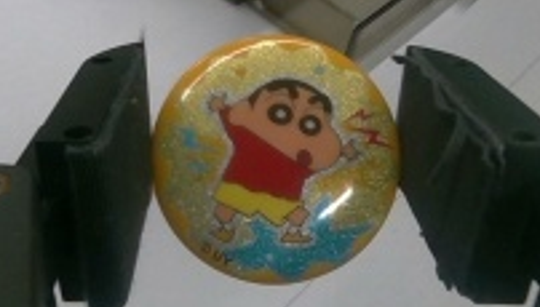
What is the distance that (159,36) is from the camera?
0.29 meters

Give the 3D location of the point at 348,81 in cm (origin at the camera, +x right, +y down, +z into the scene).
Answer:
(1.3, -1.2, 9.6)

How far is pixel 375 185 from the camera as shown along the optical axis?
97mm

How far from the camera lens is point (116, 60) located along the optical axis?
10.1cm

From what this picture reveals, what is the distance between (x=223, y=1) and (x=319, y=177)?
0.766ft

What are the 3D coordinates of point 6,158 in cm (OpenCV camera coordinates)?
(-11.0, 0.2, 23.6)

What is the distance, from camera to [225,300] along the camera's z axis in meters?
0.21

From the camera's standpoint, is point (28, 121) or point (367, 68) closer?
point (28, 121)

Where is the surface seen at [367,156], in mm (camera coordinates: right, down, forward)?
(16, 0, 96)

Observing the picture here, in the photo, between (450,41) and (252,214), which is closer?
(252,214)

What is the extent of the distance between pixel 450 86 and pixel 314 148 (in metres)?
0.02

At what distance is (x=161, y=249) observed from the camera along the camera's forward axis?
22.0 cm

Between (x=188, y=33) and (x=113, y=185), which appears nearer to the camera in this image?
(x=113, y=185)

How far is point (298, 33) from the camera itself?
0.971 ft

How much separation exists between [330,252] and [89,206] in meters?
0.04

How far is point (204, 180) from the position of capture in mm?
95

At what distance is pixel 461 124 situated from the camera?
87 mm

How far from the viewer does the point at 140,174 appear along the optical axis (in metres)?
0.10

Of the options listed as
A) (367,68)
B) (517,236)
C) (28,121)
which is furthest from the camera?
(367,68)

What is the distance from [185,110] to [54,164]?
0.03 metres

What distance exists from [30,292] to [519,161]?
0.06 metres

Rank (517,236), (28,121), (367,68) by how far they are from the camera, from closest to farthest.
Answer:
(517,236) → (28,121) → (367,68)

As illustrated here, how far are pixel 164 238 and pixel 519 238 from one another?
6.28 inches
